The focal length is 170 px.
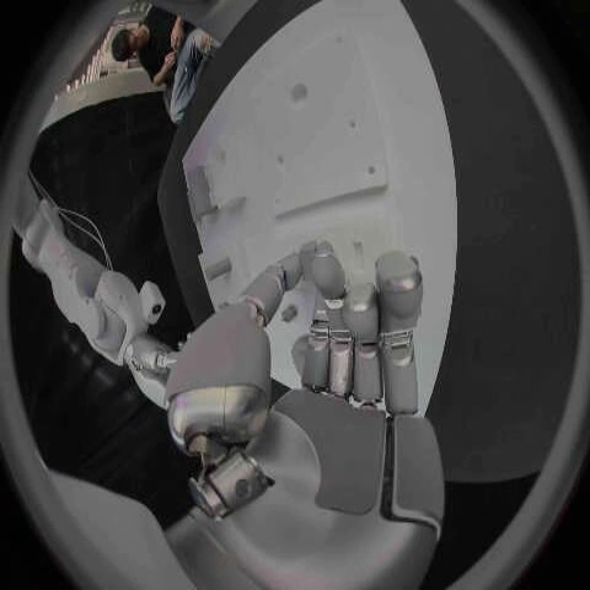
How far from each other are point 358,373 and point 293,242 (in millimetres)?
111

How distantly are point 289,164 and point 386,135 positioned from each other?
84 mm

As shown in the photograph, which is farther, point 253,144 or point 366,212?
point 253,144

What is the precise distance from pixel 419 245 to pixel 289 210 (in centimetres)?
11.4

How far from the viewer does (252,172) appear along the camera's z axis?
162 mm

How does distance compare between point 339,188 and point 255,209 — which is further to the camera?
point 255,209

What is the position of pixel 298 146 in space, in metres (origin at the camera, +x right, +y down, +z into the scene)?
(0.002, -0.103, 0.121)

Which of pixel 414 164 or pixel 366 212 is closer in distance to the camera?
pixel 414 164

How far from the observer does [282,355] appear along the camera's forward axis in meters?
0.250

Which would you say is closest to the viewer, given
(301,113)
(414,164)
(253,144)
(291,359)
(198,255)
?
(414,164)

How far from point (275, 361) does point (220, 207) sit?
0.206 metres

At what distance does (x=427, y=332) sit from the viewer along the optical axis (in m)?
0.116

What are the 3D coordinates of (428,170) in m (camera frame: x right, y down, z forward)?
(0.091, -0.069, 0.080)

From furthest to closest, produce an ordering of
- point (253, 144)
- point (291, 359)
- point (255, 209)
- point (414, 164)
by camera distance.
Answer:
point (291, 359) → point (255, 209) → point (253, 144) → point (414, 164)

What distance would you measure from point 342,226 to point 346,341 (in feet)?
0.235

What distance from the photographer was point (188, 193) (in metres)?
0.240

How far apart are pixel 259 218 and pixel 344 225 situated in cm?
10.2

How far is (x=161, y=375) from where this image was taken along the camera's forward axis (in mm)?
187

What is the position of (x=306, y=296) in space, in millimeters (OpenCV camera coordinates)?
(11, 1, 180)

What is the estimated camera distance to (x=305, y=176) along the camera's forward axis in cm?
12.7

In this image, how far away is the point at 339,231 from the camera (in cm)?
12.7

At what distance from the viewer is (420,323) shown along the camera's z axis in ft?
0.390

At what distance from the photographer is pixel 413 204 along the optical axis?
9.4cm
